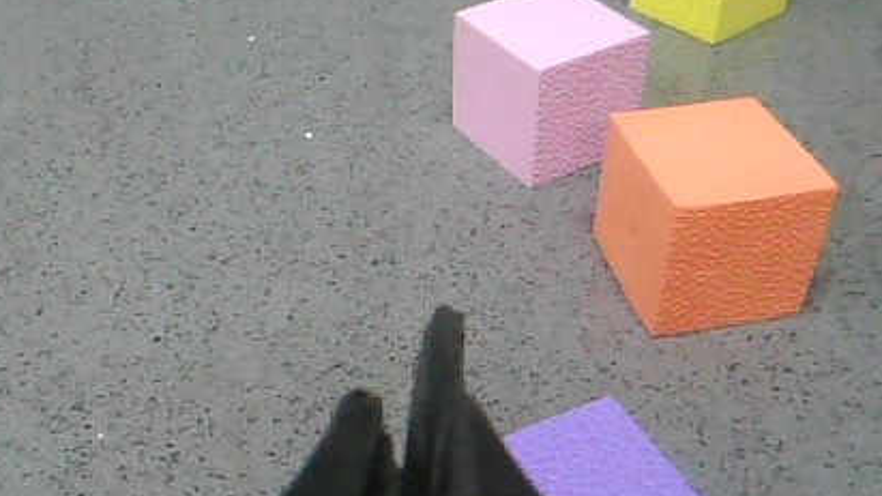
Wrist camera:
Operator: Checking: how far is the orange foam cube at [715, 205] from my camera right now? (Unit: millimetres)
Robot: It's about 349 mm away.
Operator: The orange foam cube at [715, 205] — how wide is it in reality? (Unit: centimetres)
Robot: Around 9 cm, I'd say.
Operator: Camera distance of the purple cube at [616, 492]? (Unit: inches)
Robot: Roughly 10 in from the viewpoint.
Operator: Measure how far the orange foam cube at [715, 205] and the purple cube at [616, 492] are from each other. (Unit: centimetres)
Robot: I get 13 cm.
